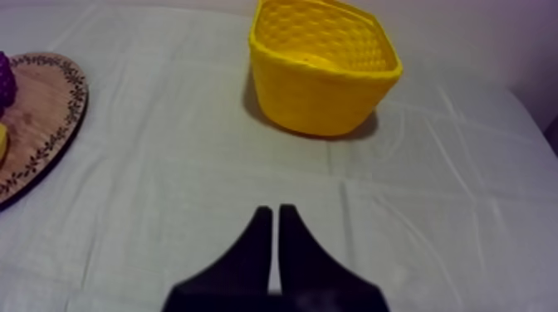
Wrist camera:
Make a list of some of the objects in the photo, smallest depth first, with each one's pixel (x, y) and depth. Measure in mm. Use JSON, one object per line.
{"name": "yellow basket", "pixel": [320, 67], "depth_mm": 302}
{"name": "round wooden board", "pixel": [48, 109], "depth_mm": 320}

